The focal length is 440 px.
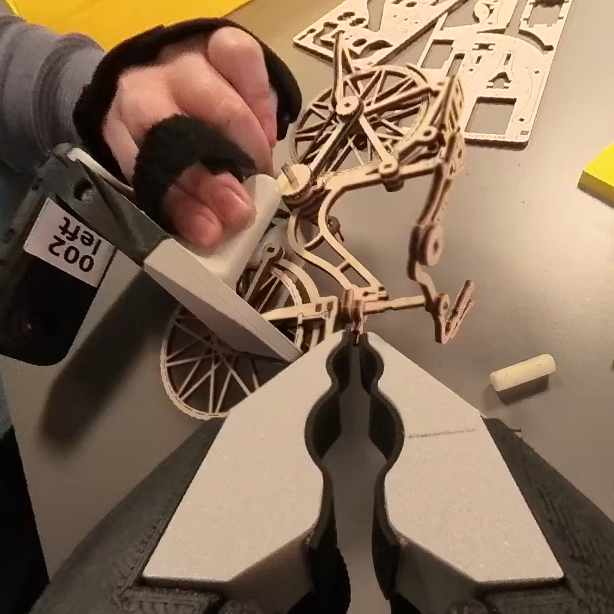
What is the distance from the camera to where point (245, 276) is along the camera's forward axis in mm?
195

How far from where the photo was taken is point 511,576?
56 millimetres

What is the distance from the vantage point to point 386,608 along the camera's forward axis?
0.505ft

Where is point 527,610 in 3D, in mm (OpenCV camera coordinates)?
(30, 42, 51)

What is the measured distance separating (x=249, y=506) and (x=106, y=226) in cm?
14.1

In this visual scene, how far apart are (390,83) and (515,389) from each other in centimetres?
15.7

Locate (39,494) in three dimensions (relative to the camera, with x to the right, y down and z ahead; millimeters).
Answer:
(-133, 96, 225)

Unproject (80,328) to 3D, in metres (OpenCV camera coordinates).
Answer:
(-0.135, 0.016, 0.285)

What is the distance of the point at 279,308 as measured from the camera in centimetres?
17.8

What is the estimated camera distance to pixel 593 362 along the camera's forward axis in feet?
0.605

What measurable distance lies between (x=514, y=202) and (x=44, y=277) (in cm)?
25.4

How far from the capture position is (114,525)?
0.237ft

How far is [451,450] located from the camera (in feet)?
0.266

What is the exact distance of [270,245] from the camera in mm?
190

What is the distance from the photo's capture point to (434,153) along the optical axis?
18.4cm
